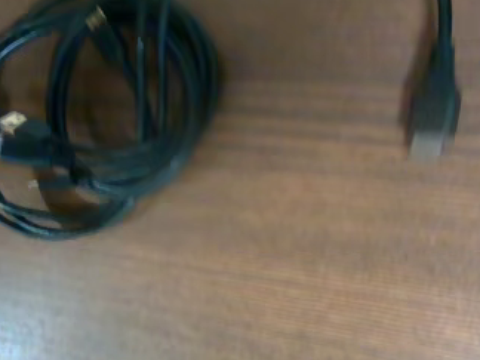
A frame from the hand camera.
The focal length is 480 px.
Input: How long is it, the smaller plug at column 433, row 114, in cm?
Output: Roughly 5.2 centimeters.
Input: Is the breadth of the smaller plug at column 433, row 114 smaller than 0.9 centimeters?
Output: No.
